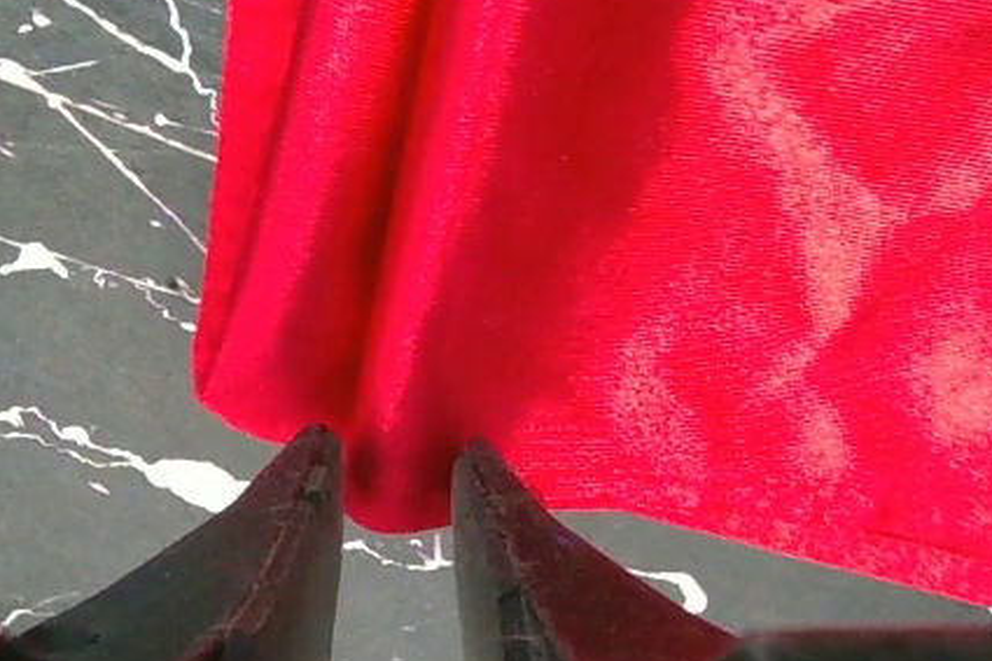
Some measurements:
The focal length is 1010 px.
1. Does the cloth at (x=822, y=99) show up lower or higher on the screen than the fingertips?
higher
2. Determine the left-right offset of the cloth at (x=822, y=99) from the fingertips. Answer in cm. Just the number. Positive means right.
5.6
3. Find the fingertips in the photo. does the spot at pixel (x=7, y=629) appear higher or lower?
lower
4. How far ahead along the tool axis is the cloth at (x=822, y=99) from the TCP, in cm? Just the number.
2.4
